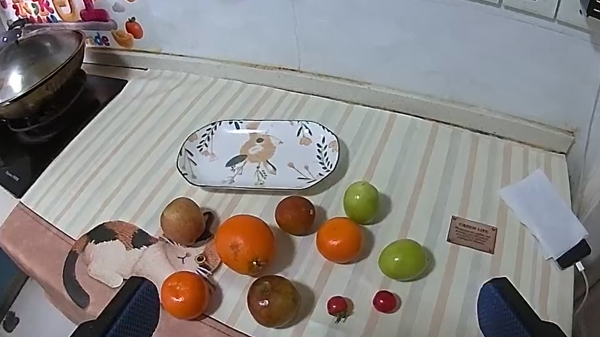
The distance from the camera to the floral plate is 25.9 inches.
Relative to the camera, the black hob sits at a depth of 28.7 inches.
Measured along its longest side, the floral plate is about 11.0 inches.
